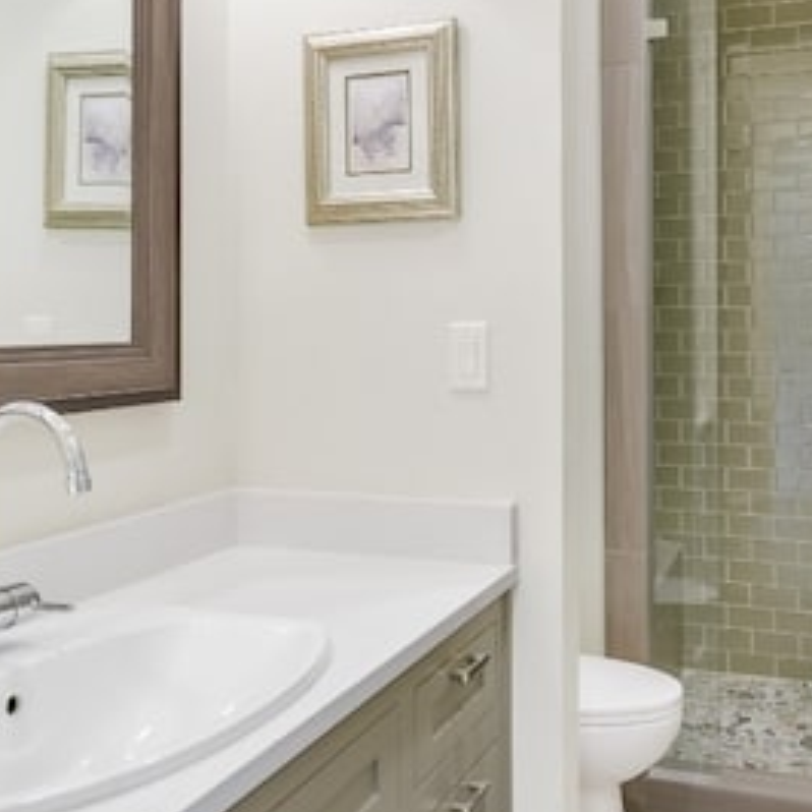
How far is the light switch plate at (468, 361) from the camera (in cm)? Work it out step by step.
Endpoints: (467, 321), (469, 392)
Actual size ≈ 11.8 cm
Apparent size = √((469 − 467)² + (392 − 321)²) = 71 px
Focal length ≈ 1030 px
Distance = focal length × actual size / apparent size = 1030 × 11.8 / 71 = 171.2 cm
